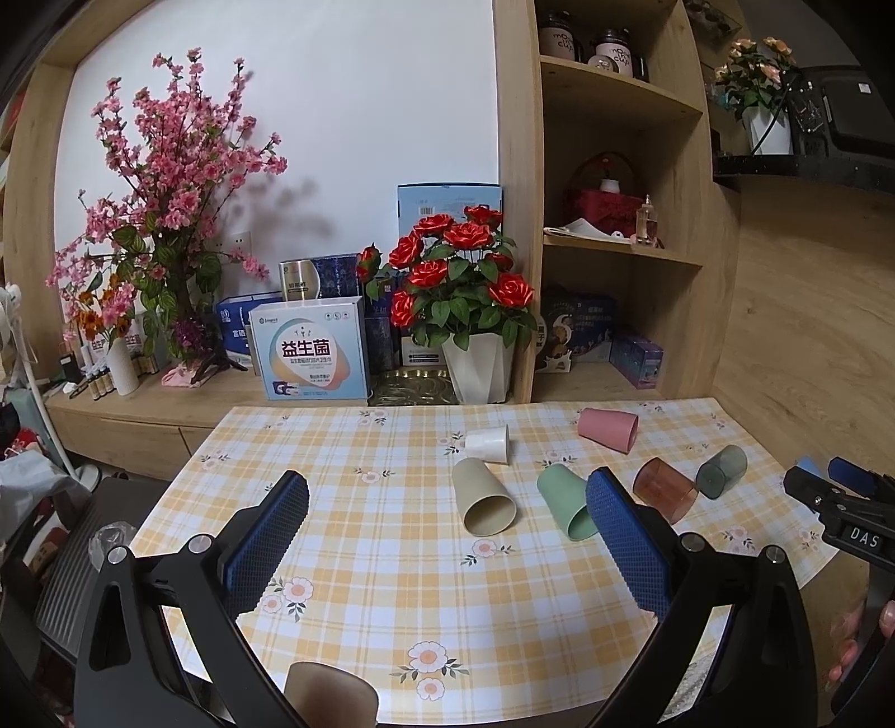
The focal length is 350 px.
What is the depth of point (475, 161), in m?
0.834
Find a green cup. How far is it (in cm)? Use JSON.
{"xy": [560, 486], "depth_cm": 42.3}
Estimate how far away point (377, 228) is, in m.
0.916
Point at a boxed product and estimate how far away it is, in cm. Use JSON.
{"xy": [309, 345], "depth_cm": 74.9}
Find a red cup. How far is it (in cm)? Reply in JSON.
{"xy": [610, 428], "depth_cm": 55.6}
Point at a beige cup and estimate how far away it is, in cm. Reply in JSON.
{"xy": [486, 494], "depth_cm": 39.8}
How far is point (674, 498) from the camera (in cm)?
37.7
